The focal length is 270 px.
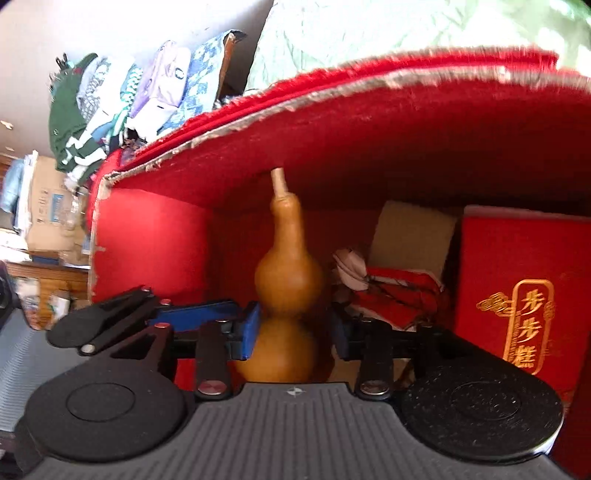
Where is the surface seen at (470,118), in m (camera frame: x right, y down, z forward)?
(0.054, -0.038, 0.067)

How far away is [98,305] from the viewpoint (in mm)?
153

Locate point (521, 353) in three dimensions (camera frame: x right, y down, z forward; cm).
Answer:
(11.2, 5.6, 9.4)

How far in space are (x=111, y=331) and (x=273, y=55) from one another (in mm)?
332

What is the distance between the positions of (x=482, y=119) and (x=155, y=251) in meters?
0.230

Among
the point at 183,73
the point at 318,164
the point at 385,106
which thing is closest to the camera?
the point at 385,106

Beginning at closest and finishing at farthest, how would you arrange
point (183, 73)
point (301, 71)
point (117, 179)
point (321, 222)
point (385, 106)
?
point (385, 106), point (117, 179), point (321, 222), point (301, 71), point (183, 73)

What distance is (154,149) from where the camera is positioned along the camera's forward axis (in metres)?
0.122

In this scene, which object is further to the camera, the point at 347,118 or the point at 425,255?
the point at 425,255

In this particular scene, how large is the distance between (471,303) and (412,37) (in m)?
0.239

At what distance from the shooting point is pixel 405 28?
197mm

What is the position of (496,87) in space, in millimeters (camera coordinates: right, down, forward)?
(53, -40, 50)

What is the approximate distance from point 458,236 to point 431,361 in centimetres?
9.6

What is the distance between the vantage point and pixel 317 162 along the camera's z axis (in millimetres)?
122

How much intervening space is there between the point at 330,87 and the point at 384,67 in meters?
0.017

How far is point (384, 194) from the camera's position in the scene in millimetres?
154

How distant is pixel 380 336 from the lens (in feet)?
0.269

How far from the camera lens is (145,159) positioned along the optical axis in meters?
0.131

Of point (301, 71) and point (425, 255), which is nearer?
point (425, 255)

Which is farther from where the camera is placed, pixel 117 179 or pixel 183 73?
pixel 183 73

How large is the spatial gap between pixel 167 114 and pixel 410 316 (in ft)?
1.506

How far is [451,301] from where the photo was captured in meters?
0.129

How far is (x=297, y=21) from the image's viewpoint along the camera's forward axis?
271 mm
